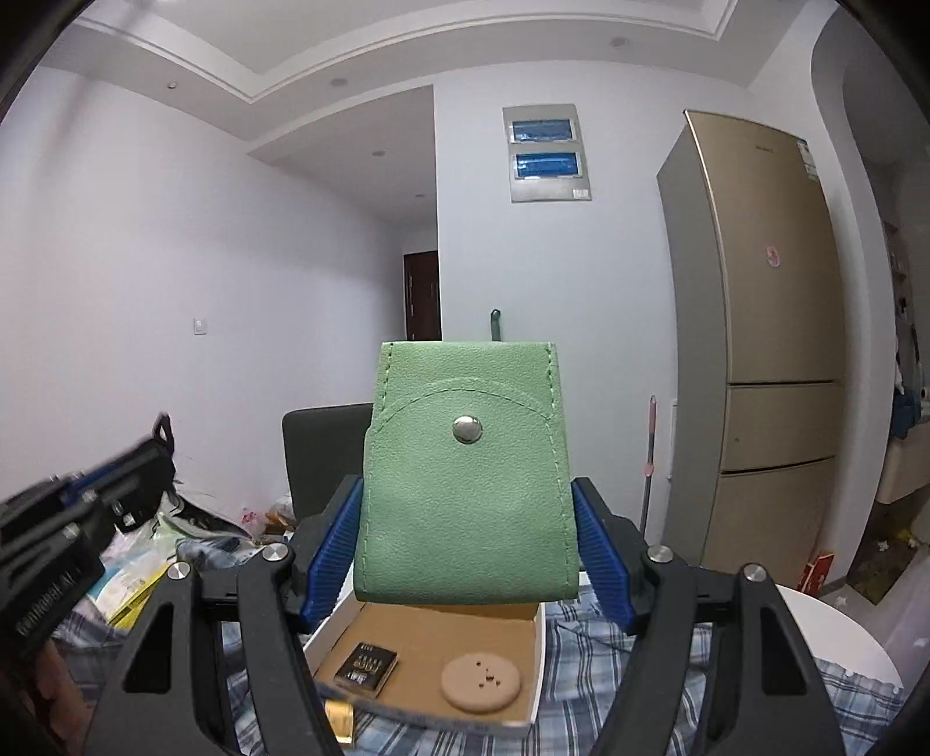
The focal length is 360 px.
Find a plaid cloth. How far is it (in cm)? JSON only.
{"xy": [586, 649], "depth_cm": 31.7}
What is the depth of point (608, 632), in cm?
32.7
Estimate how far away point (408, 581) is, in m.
0.095
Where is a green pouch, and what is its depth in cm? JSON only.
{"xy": [460, 521], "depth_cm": 10.4}
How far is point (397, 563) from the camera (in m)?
0.097
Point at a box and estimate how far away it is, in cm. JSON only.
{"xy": [428, 636], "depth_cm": 35.7}
